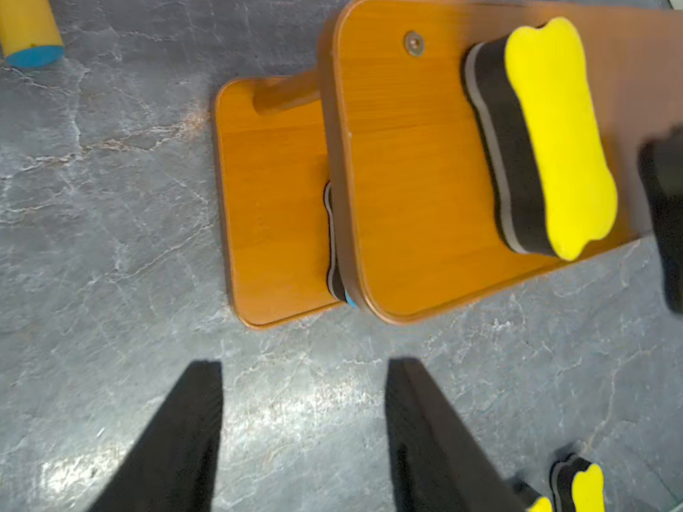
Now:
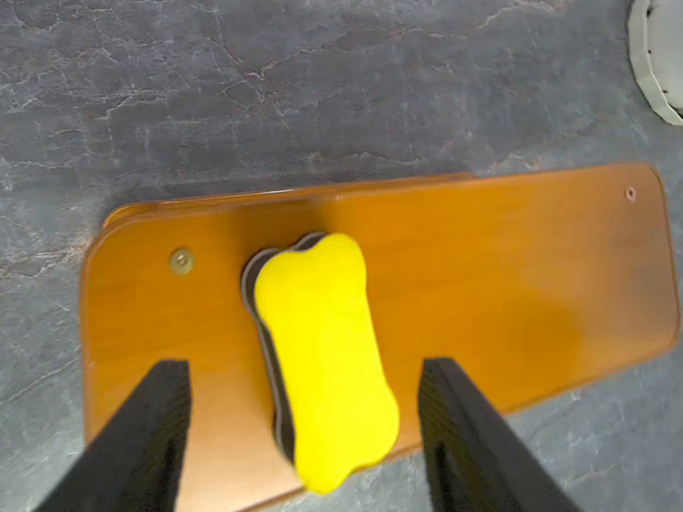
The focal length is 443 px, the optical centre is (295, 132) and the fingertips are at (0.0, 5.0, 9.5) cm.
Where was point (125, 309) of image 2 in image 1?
[372, 84]
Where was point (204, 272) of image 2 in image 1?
[431, 59]
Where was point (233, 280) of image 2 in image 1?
[455, 71]
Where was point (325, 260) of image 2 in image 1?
[557, 38]
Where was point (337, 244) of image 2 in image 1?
[563, 26]
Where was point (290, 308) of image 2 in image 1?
[536, 78]
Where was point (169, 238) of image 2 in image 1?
[401, 20]
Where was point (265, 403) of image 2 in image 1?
[487, 193]
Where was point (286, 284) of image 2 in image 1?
[531, 55]
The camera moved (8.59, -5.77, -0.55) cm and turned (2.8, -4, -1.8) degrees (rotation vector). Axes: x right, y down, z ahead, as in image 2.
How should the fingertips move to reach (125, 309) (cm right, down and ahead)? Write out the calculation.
Match in image 1: (372, 84)
Lens distortion: small
With the camera's turn undone = (372, 84) rotated by (-2.8, 4, 1.8) degrees = (405, 108)
Disparity in x = 405 - 125 = 280 px
Pixels from centre = 405 - 295 = 110 px
Depth = (focal length * move right - pixels from centre * move ahead) / disparity = (443 * 8.59 - 110 * (-0.55)) / 280 = (3805.37 - (-60.5)) / 280 = 3865.87 / 280 = 13.8 cm
Right of the camera ~ -5.3 cm
Down from the camera ~ 5.2 cm
From the fingertips = (right, down, depth) - fingertips = (-5.3, 5.2, 13.8) - (0.0, 5.0, 9.5) = (-5.3, 0.2, 4.3) cm
Between the fingers? no
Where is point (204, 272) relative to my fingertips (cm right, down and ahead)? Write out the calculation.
Match in image 1: (431, 59)
Lens distortion: small
With the camera's turn undone = (431, 59) rotated by (-2.8, 4, 1.8) degrees = (467, 84)
Disparity in x = 467 - 204 = 263 px
Pixels from centre = 467 - 295 = 172 px
Depth = (focal length * move right - pixels from centre * move ahead) / disparity = (443 * 8.59 - 172 * (-0.55)) / 263 = (3805.37 - (-94.6)) / 263 = 3899.97 / 263 = 14.8 cm
Right of the camera ~ -3.1 cm
Down from the camera ~ 4.4 cm
From the fingertips = (right, down, depth) - fingertips = (-3.1, 4.4, 14.8) - (0.0, 5.0, 9.5) = (-3.1, -0.6, 5.3) cm
Between the fingers? no
